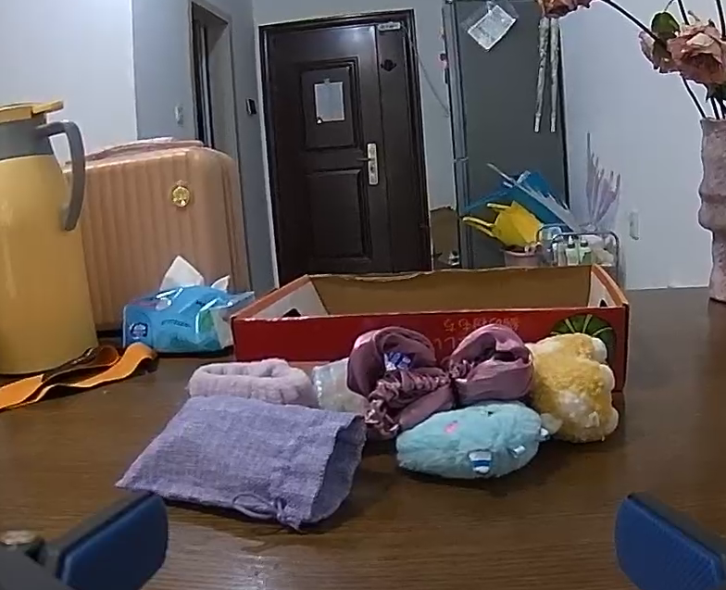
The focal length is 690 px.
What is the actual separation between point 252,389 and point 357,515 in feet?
0.403

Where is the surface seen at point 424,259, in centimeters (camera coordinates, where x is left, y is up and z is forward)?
(-46.1, 26.5, 517.0)

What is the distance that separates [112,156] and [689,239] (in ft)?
4.417

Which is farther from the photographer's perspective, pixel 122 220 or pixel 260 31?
pixel 260 31

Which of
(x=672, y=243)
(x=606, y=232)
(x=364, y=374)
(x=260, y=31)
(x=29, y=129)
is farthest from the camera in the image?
(x=260, y=31)

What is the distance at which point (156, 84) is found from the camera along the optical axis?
322.0 centimetres

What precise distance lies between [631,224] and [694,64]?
5.157ft

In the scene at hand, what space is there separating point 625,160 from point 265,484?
2079 millimetres

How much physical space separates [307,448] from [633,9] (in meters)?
1.936

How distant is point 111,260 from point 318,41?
4.520m

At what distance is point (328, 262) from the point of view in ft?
17.238

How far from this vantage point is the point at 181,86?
3565 millimetres

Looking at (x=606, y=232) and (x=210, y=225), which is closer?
(x=210, y=225)

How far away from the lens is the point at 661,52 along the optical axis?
0.740 m

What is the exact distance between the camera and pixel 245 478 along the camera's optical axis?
0.368m

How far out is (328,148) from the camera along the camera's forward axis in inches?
201.01

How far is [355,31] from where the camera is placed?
4928 mm

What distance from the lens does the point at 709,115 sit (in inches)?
54.73

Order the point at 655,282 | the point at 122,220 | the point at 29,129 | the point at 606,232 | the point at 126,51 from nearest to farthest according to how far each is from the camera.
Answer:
the point at 29,129, the point at 122,220, the point at 655,282, the point at 606,232, the point at 126,51

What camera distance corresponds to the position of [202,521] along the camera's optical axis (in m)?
0.370

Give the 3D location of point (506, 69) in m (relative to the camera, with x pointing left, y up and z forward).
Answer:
(-0.696, 1.117, 3.214)

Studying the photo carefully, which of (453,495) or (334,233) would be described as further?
(334,233)

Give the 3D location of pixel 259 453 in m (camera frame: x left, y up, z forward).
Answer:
(0.059, -0.088, 0.378)
